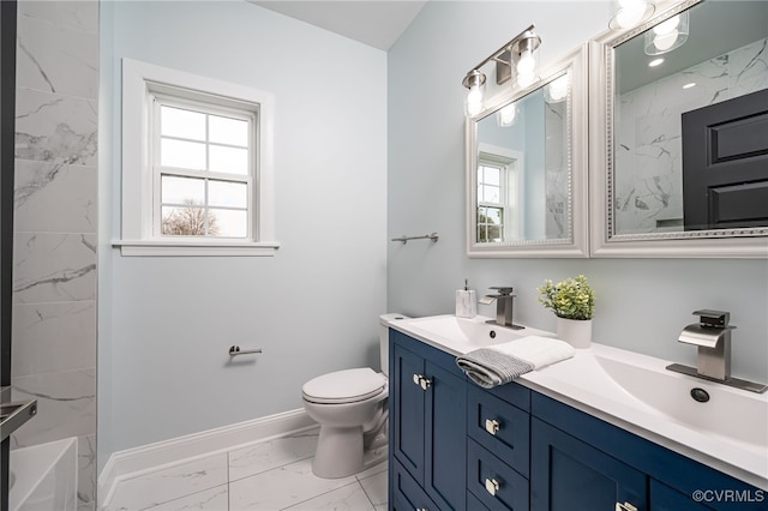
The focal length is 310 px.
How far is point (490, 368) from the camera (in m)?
0.784
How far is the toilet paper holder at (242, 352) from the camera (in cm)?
185.7
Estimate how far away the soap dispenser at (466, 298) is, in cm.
144.6
